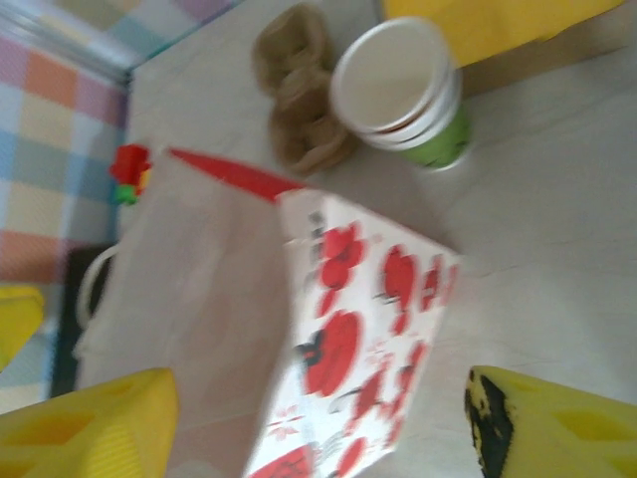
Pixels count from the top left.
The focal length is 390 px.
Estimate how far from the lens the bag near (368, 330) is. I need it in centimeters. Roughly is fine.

It's 25 cm away.

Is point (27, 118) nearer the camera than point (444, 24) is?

no

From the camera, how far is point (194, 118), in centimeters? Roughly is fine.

It's 66 cm away.

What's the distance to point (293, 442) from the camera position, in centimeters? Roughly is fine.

The depth is 21 cm.

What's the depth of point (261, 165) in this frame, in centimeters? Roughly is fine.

Estimated at 56 cm.

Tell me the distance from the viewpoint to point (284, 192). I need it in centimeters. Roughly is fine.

Maybe 18 cm.

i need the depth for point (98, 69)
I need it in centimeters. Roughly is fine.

The camera is 82 cm from point (98, 69).

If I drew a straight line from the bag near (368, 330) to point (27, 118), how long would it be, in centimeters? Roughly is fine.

My estimate is 78 cm.

